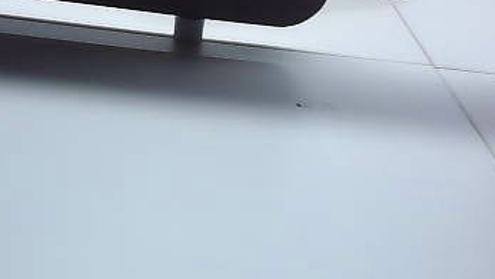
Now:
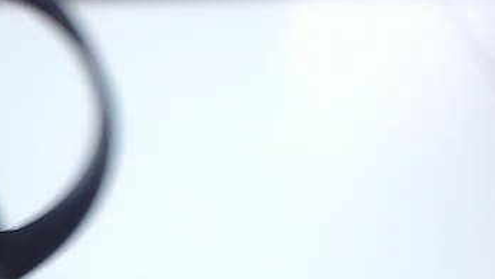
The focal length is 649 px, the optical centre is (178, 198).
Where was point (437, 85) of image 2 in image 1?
out of view
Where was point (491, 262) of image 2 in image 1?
out of view
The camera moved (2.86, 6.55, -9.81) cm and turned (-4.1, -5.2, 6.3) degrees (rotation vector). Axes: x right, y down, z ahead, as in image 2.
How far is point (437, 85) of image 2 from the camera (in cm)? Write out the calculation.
Same point in image 1: out of view, so can't triangulate
Estimated depth ~ 39.9 cm
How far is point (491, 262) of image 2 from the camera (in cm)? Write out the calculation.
Same point in image 1: out of view, so can't triangulate
Estimated depth ~ 28.0 cm
